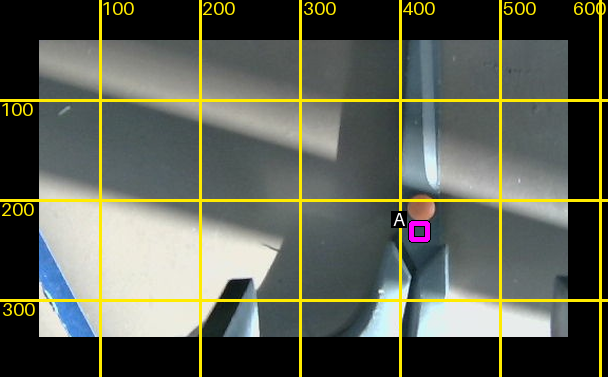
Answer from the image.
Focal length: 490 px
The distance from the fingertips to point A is 3 centimetres.
